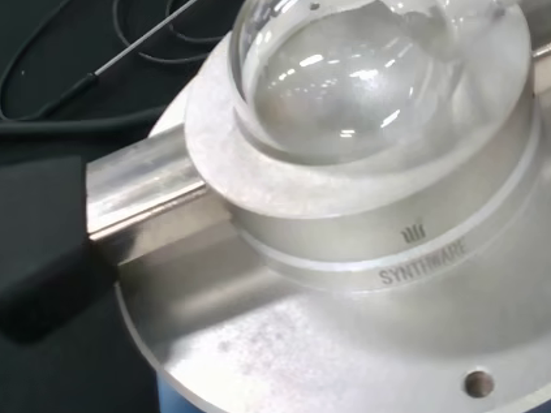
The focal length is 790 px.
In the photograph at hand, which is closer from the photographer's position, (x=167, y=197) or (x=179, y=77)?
(x=167, y=197)

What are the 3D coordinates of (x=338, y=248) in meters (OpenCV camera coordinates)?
(0.013, 0.009, 0.162)

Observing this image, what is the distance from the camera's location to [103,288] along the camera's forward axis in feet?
0.612

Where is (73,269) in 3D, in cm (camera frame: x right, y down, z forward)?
(-4.4, 1.4, 17.9)

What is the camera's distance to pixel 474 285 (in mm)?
164

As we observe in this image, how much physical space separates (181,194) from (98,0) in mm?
354

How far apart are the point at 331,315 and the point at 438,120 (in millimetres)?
48

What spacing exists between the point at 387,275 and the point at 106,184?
0.070m

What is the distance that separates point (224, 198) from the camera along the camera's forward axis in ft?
0.553

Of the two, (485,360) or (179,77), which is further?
(179,77)

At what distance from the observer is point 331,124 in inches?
6.45

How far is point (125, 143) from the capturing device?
1.303ft

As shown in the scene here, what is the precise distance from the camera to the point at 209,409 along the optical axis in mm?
168

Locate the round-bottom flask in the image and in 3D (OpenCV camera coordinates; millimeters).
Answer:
(378, 52), at (21, -32, 164)

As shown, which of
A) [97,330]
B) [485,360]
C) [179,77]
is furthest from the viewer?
[179,77]

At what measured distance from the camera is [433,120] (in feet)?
0.516

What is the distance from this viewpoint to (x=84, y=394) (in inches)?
11.92

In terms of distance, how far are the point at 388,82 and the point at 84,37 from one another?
0.352 meters
